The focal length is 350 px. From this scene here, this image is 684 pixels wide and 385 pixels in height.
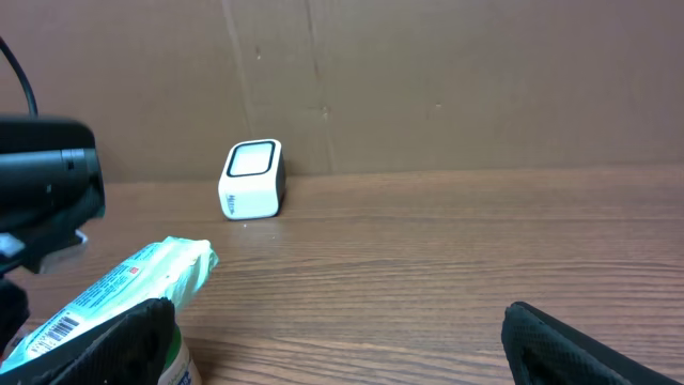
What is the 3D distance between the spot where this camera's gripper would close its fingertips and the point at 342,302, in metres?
0.27

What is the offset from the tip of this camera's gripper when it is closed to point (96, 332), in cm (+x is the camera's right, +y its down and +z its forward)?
(-5.0, -0.6, -2.3)

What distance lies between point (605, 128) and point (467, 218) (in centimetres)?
27.9

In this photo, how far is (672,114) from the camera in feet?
1.65

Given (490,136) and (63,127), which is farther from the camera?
(490,136)

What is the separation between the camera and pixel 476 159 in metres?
0.59

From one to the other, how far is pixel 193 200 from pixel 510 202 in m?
0.53

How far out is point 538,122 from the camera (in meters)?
0.54

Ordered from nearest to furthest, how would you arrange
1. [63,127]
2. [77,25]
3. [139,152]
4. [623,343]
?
[63,127], [623,343], [77,25], [139,152]

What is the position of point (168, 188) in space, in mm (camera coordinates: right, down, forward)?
(-343, -5, 695)

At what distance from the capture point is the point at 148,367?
8.4cm

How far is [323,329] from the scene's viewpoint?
325mm

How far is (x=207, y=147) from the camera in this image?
69.3 cm

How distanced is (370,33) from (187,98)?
1.189 feet

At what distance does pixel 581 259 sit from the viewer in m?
0.37

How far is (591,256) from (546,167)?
24.0 centimetres

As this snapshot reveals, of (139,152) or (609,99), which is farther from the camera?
(139,152)

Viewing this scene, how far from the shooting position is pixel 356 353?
0.978 ft

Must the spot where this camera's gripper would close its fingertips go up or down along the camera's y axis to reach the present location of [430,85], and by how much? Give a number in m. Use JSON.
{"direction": "up", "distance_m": 0.204}

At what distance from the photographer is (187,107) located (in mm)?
663

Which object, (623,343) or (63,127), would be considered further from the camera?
(623,343)

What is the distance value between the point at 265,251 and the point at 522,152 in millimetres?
439

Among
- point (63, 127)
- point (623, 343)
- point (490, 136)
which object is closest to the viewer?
point (63, 127)

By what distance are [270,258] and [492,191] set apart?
33.9 cm

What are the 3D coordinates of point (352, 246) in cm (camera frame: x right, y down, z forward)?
(1.7, 7.0, 44.1)

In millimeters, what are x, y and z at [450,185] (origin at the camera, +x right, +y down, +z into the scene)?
(180, -9, 558)

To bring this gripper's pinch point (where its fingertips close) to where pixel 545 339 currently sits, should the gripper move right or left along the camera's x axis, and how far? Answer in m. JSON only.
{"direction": "right", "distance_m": 0.046}
